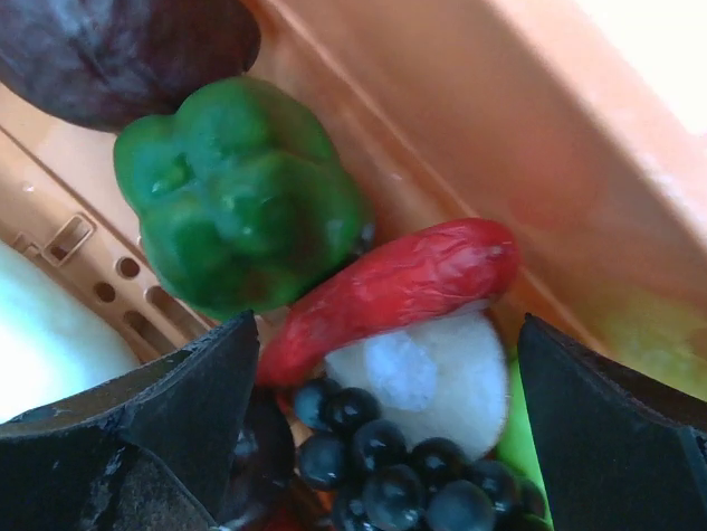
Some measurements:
Prompt: If a sheet slid horizontally across the camera's lens and covered the green pepper at (240,190) before the red pepper at (421,278), which side did it come in from, right or left?
a) left
b) right
Response: a

Prompt: Sliding the green pepper at (240,190) straight sideways in the image until it meets the red pepper at (421,278), which direction would it travel: right or left?
a) right
b) left
Response: a

